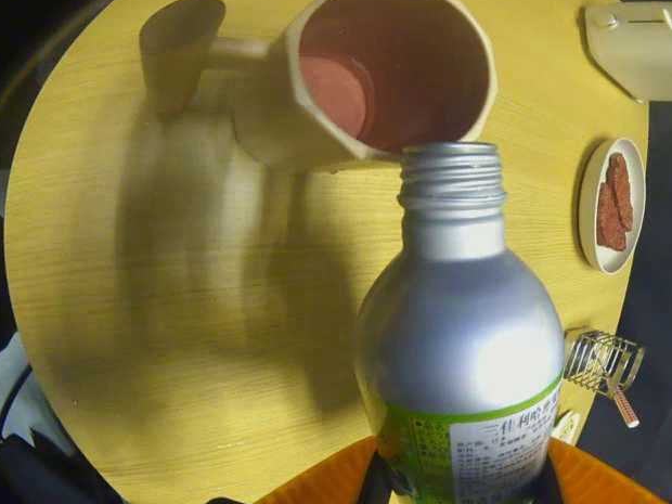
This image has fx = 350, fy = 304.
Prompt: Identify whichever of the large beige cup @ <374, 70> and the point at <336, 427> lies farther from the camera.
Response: The point at <336, 427>

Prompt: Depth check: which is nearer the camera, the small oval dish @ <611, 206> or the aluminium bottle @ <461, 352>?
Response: The aluminium bottle

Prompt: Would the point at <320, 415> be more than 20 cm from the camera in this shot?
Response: Yes

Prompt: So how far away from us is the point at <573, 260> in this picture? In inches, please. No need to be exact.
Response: Approximately 14 in

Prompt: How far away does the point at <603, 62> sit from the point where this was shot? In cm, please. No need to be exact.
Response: Approximately 31 cm

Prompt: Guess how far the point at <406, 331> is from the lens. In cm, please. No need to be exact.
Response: Approximately 8 cm

